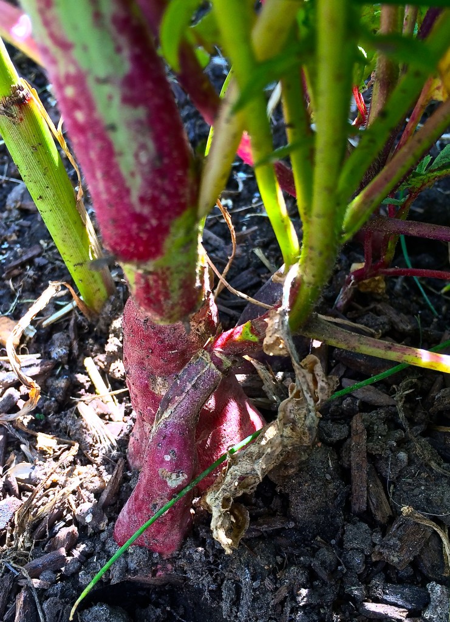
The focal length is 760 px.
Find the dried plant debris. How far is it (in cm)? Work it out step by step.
Location: (268, 451)
Edges: (214, 537), (322, 370)
Span in the image = √((322 − 214)² + (537 − 370)²) = 199 px
Physical span ≈ 9.0 cm
Depth = focal length × physical span ÷ span in the image = 760 × 9.0 ÷ 199 = 34.4 cm
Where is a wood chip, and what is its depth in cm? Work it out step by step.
Location: (359, 465)
Edges: (359, 413), (360, 512)
Span in the image = √((360 − 359)² + (512 − 413)²) = 99 px
Physical span ≈ 5.2 cm
Depth = focal length × physical span ÷ span in the image = 760 × 5.2 ÷ 99 = 39.9 cm
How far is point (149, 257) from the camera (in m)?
0.279
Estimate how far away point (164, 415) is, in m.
0.359
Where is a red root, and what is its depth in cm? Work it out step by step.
Location: (176, 420)
Edges: (163, 553), (209, 297)
Span in the image = √((209 − 163)² + (553 − 297)²) = 260 px
Physical span ≈ 12.7 cm
Depth = focal length × physical span ÷ span in the image = 760 × 12.7 ÷ 260 = 37.1 cm
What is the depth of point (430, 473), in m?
0.392
